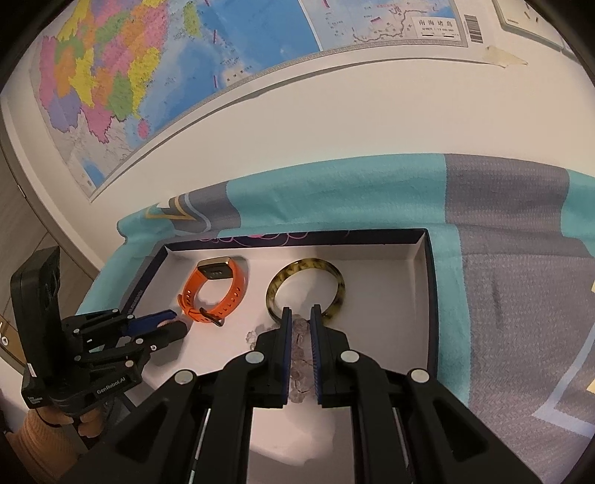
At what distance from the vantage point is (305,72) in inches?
6.21

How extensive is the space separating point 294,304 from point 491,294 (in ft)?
0.49

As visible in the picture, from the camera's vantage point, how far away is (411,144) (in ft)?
0.59

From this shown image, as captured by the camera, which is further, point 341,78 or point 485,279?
point 341,78

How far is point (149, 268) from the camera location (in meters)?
0.24

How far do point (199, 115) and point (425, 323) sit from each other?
30.4 cm

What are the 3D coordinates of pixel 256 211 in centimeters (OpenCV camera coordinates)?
(-5.5, -5.9, 28.2)

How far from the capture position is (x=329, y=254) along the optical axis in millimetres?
182

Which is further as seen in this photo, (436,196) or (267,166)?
(267,166)

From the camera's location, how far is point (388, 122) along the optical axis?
17.3cm

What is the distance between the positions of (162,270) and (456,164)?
0.35 metres

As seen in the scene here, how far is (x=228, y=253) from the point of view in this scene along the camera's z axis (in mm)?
225

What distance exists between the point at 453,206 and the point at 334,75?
0.17m

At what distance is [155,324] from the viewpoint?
181mm

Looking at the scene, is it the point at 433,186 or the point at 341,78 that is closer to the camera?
the point at 341,78

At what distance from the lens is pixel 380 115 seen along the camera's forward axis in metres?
0.17

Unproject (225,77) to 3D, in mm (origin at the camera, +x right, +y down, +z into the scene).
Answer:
(-77, -188, 175)
